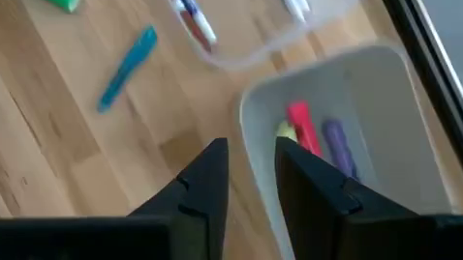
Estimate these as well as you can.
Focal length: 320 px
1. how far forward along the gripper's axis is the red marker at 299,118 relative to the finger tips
16.7 centimeters
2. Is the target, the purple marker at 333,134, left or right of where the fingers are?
right
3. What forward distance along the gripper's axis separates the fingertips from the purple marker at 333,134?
16.8 centimeters
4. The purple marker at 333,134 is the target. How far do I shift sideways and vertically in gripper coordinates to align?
right 9.2 centimeters and down 8.1 centimeters
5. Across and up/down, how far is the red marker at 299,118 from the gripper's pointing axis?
right 5.8 centimeters and down 6.4 centimeters
